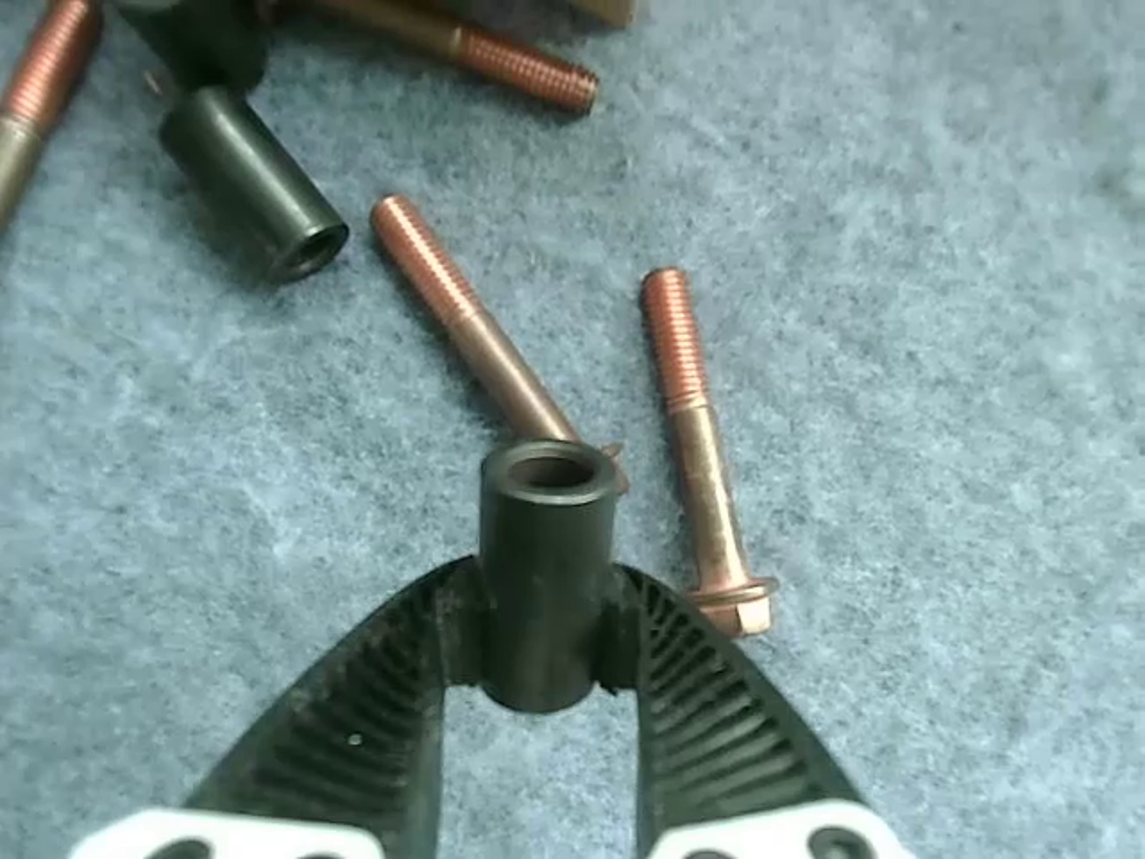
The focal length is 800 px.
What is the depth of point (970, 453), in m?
0.174
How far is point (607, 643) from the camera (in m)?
0.112
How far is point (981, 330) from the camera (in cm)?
17.6
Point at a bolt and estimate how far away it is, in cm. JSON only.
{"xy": [734, 598], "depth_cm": 15.2}
